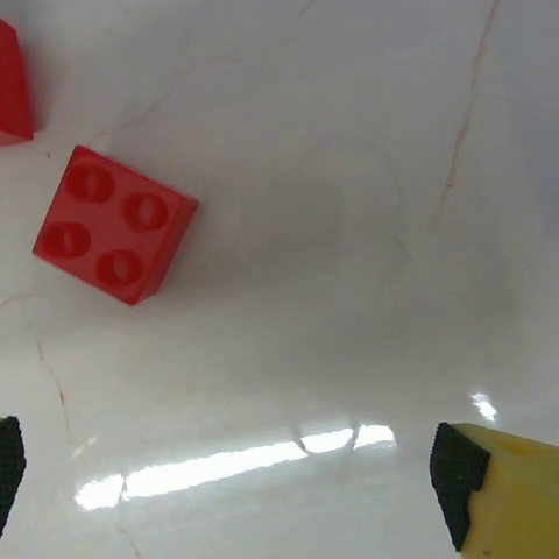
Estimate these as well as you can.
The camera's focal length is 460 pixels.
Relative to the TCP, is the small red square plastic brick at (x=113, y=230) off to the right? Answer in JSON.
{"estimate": false}
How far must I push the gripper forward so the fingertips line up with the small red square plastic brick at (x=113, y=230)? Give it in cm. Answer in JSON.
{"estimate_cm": 3.9}
